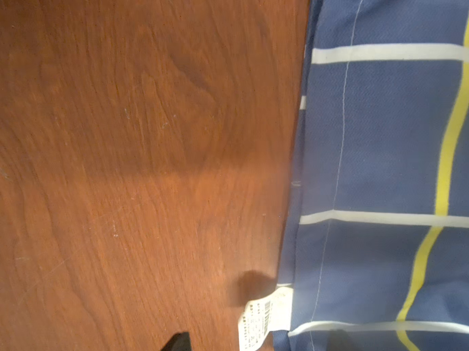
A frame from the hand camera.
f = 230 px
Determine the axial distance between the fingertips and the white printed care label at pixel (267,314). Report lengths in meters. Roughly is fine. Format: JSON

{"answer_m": 0.08}

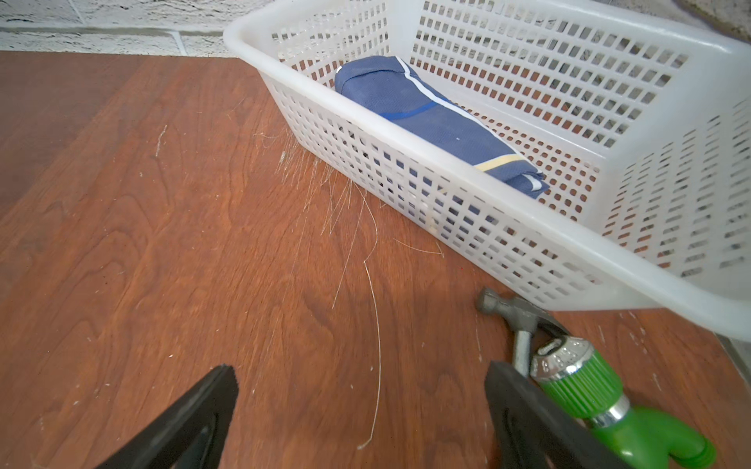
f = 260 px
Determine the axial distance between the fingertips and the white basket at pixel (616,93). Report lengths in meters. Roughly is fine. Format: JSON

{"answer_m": 0.21}

